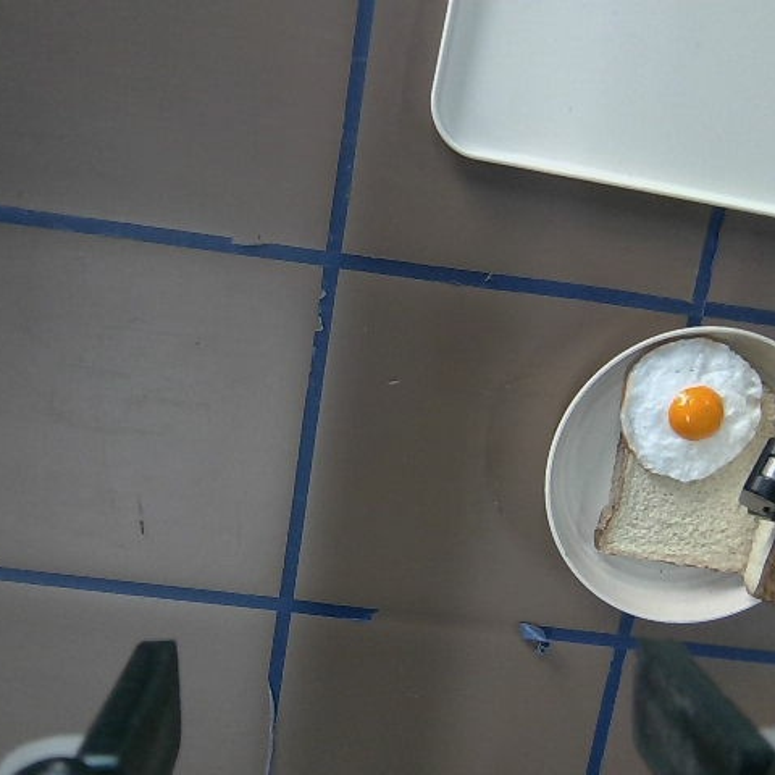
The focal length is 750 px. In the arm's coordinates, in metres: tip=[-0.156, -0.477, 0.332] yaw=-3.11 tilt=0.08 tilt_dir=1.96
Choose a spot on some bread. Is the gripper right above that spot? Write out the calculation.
Bread: pixel (657, 517)
Going straight down, the gripper lands at: (346, 386)
Gap right in the image ≈ 0.204 m
Gap up in the image ≈ -0.088 m
Image right, in the arm's axes = (cos(yaw), sin(yaw)) = (cos(-3.11), sin(-3.11)) = (-1.000, -0.032)
Image up, in the arm's axes = (-sin(yaw), cos(yaw)) = (0.032, -1.000)
Move = gap right × image right + gap up × image up = 0.204 × (-1.000, -0.032) + (-0.088) × (0.032, -1.000) = (-0.207, 0.081) m
Target = tip + move = (-0.156, -0.477) + (-0.207, 0.081) = (-0.363, -0.396) m
Length of the move = √((-0.207)² + 0.081²) = 0.222 m
Lined up (within 0.02 m)? 0.222 ≥ 0.02, so no
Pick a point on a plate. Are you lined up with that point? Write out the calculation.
Plate: pixel (651, 590)
Going straight down, the gripper lands at: (346, 386)
Gap right in the image ≈ 0.207 m
Gap up in the image ≈ -0.143 m
Image right, in the arm's axes = (cos(yaw), sin(yaw)) = (cos(-3.11), sin(-3.11)) = (-1.000, -0.032)
Image up, in the arm's axes = (-sin(yaw), cos(yaw)) = (0.032, -1.000)
Move = gap right × image right + gap up × image up = 0.207 × (-1.000, -0.032) + (-0.143) × (0.032, -1.000) = (-0.212, 0.136) m
Target = tip + move = (-0.156, -0.477) + (-0.212, 0.136) = (-0.368, -0.341) m
Length of the move = √((-0.212)² + 0.136²) = 0.252 m
Lined up (within 0.02 m)? 0.252 ≥ 0.02, so no
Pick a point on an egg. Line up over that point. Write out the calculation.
Egg: pixel (690, 407)
Going straight down, the gripper lands at: (346, 386)
Gap right in the image ≈ 0.213 m
Gap up in the image ≈ -0.011 m
Image right, in the arm's axes = (cos(yaw), sin(yaw)) = (cos(-3.11), sin(-3.11)) = (-1.000, -0.032)
Image up, in the arm's axes = (-sin(yaw), cos(yaw)) = (0.032, -1.000)
Move = gap right × image right + gap up × image up = 0.213 × (-1.000, -0.032) + (-0.011) × (0.032, -1.000) = (-0.213, 0.004) m
Target = tip + move = (-0.156, -0.477) + (-0.213, 0.004) = (-0.369, -0.473) m
Length of the move = √((-0.213)² + 0.004²) = 0.213 m
Lined up already (within 0.02 m)? 0.213 ≥ 0.02, so no
